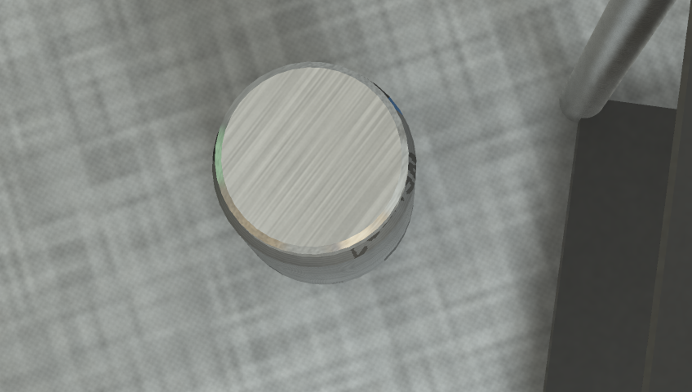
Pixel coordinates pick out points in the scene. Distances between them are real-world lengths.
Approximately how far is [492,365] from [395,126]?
131 mm

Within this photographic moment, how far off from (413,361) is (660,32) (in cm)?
14.0

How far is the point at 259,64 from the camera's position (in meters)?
0.688

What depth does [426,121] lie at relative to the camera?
68.5 centimetres

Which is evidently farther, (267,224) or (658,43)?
(658,43)

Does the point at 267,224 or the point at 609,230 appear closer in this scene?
the point at 267,224

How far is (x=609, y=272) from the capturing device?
0.666 metres

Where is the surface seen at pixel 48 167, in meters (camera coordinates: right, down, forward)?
(-0.101, -0.010, 0.686)

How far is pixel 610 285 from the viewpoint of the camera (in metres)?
0.666

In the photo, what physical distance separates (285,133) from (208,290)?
11.9cm

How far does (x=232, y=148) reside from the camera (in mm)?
576

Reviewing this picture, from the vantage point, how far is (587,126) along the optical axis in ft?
2.203

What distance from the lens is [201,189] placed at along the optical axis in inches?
26.93

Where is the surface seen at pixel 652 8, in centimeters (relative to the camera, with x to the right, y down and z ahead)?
(7.4, -4.5, 48.9)

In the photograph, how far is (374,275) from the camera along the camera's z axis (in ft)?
2.230

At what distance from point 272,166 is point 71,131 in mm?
135
